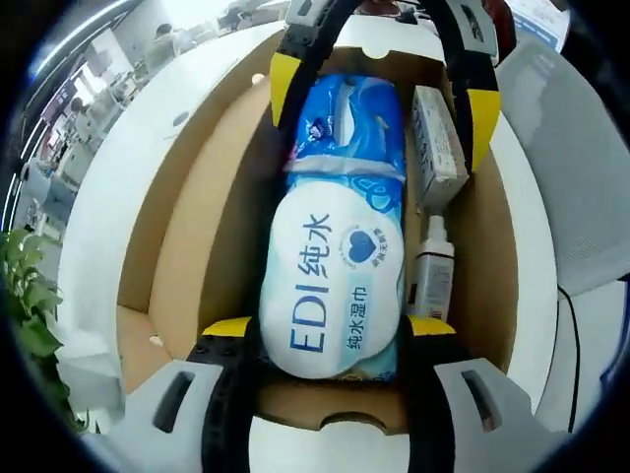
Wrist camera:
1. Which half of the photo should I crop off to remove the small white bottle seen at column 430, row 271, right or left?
Right
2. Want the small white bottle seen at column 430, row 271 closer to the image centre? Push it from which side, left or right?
Right
